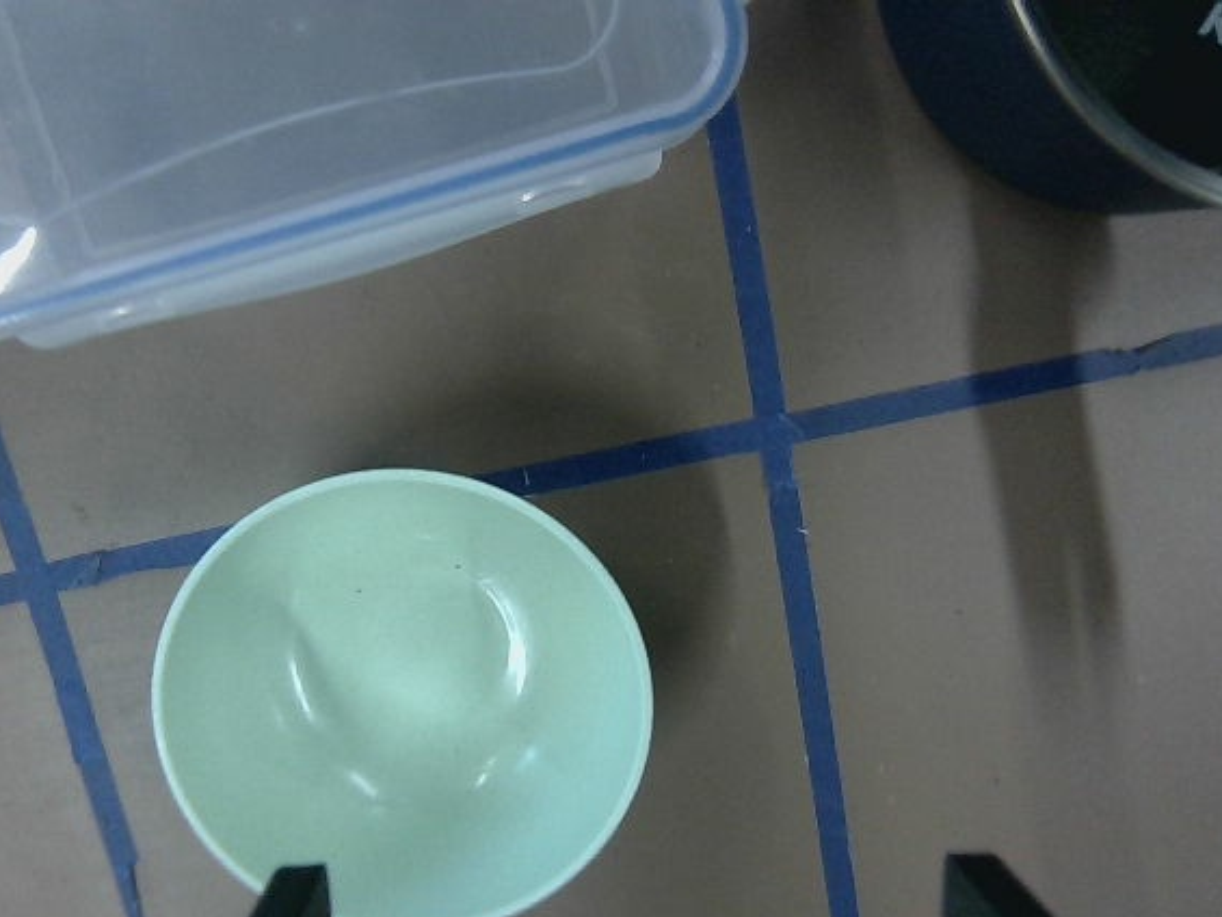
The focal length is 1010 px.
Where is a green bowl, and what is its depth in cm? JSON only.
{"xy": [401, 706], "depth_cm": 32.9}
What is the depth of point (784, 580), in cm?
32.4
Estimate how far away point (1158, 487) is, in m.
0.32
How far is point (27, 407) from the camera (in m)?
0.31
